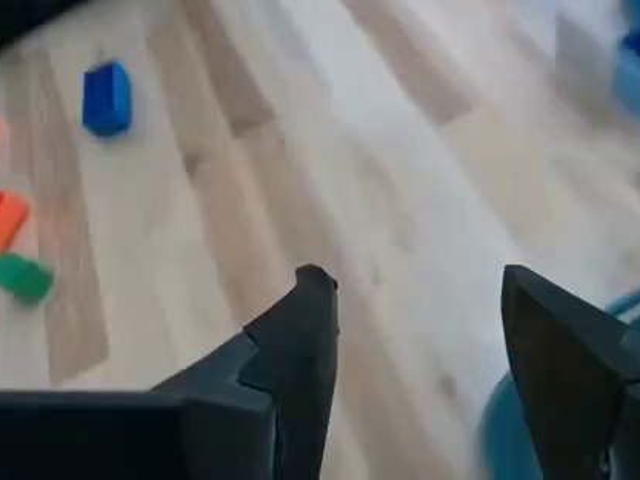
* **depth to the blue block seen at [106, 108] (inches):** 16
